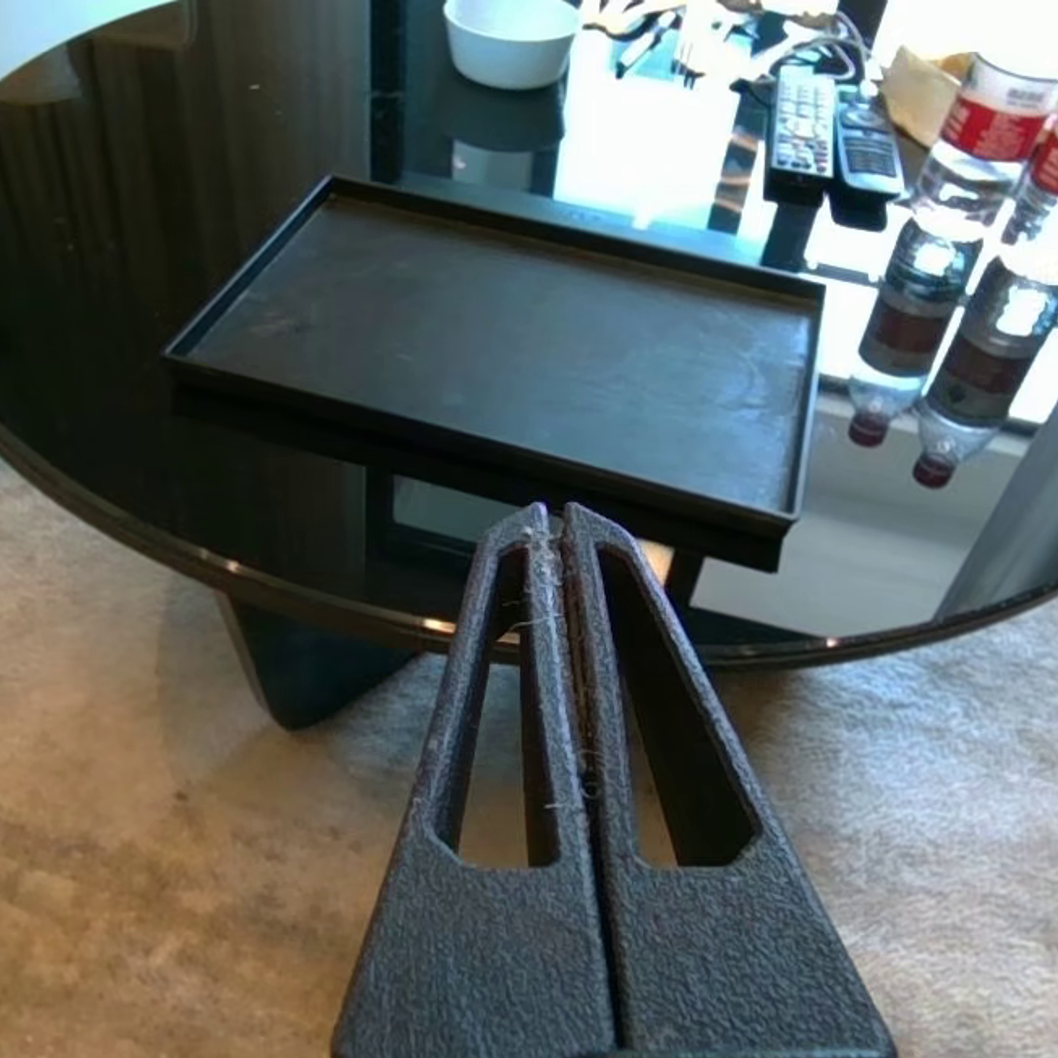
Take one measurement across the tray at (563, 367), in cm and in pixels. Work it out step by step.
Real span ~ 36.9 cm
Endpoints: (230, 282), (809, 430)
Span in pixels = sqrt((809 - 230)**2 + (430 - 282)**2) = 598 px
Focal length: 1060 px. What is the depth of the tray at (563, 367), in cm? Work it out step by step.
Depth = focal length * real span / span in pixels = 1060 * 36.9 / 598 = 65.4 cm
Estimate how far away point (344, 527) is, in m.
0.538
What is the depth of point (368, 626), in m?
0.497
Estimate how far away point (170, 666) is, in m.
1.015
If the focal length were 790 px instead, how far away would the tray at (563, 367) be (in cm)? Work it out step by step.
Depth = focal length * real span / span in pixels = 790 * 36.9 / 598 = 48.7 cm
